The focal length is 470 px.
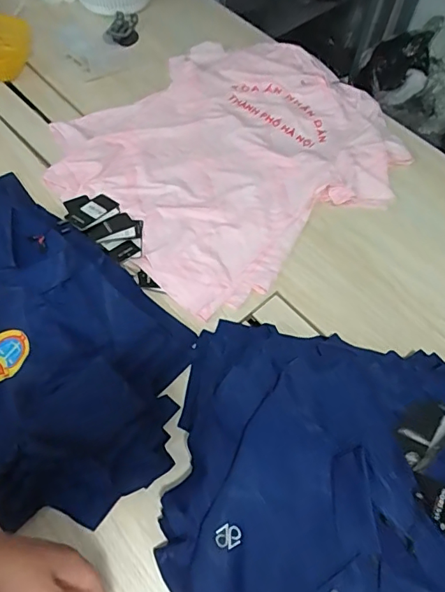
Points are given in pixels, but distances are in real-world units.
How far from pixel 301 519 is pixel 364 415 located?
0.156 m

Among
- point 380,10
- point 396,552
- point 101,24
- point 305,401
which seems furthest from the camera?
point 380,10

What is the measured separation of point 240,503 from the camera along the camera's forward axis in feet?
1.816

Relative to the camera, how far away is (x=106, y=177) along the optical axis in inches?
37.06

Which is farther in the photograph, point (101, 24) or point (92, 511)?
point (101, 24)

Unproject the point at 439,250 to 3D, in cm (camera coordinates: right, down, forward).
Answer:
(41.6, -8.7, 90.5)

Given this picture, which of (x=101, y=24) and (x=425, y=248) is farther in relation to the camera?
(x=101, y=24)

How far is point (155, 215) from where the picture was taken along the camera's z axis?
2.960 ft

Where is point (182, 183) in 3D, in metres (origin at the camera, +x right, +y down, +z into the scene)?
(-0.081, -0.229, 0.956)

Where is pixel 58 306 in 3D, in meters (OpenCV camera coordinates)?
(-0.256, 0.016, 0.739)

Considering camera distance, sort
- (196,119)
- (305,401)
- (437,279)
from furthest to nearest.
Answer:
(196,119)
(437,279)
(305,401)

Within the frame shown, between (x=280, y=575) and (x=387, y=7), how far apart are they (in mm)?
2153

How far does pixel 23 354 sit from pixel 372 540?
1.780 feet

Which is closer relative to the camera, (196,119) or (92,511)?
(92,511)

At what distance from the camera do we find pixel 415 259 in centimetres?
90.4

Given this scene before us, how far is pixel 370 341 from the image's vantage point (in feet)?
2.711

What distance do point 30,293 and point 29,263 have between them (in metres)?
0.052

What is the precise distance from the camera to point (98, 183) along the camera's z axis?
0.933 meters

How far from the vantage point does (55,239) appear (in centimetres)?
77.3

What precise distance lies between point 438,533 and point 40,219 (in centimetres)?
73.6

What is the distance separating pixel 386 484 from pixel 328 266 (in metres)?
0.435

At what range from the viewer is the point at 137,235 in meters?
0.867

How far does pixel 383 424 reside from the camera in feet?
1.996
